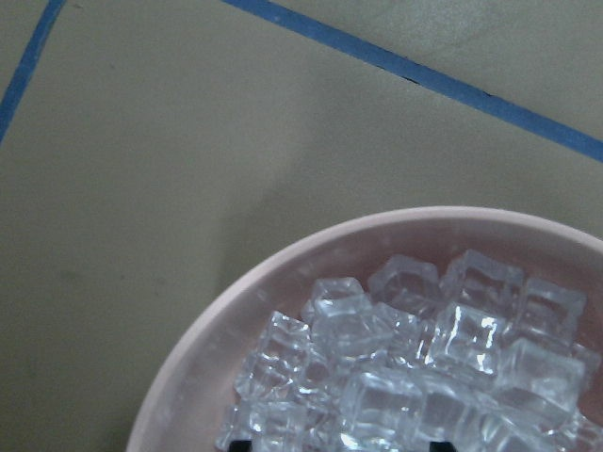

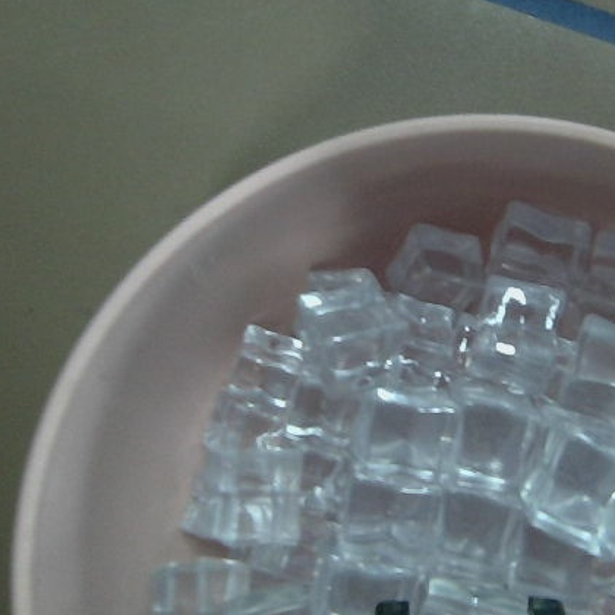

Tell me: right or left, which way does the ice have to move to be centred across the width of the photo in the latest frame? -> left
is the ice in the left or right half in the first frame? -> right
